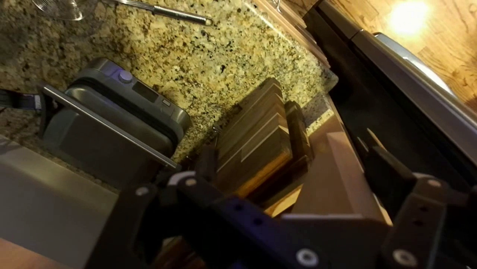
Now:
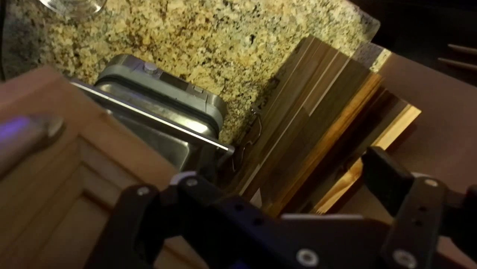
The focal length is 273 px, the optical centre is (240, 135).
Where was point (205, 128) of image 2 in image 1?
[165, 139]
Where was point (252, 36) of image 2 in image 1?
[223, 66]
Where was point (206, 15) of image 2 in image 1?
[184, 40]
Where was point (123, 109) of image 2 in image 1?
[89, 116]
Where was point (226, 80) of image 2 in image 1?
[194, 97]
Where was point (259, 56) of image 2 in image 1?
[227, 84]
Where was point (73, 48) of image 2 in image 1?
[59, 41]
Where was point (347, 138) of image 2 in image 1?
[268, 185]
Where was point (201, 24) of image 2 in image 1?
[178, 46]
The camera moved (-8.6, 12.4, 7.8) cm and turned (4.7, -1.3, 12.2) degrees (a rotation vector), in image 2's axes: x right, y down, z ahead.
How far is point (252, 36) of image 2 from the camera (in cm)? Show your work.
Match in image 1: (223, 66)
Lens distortion: small
With the camera's turn undone = (223, 66) rotated by (-4.7, 1.3, -12.2) degrees = (218, 94)
Shift in y = 94 - 36 = 58 px
Pixels from centre = 94 - 135 = -41 px
Depth = (focal length * move down - pixels from centre * move ahead) / shift = (273 * 12.4 - (-41) * 7.8) / 58 = (3385.2 - (-319.8)) / 58 = 3705 / 58 = 63.9 cm
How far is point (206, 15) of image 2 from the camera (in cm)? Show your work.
Match in image 1: (184, 40)
Lens distortion: small
With the camera's turn undone = (184, 40) rotated by (-4.7, 1.3, -12.2) degrees = (176, 78)
Shift in y = 78 - 15 = 63 px
Pixels from centre = 78 - 135 = -57 px
Depth = (focal length * move down - pixels from centre * move ahead) / shift = (273 * 12.4 - (-57) * 7.8) / 63 = (3385.2 - (-444.6)) / 63 = 3829.8 / 63 = 60.8 cm
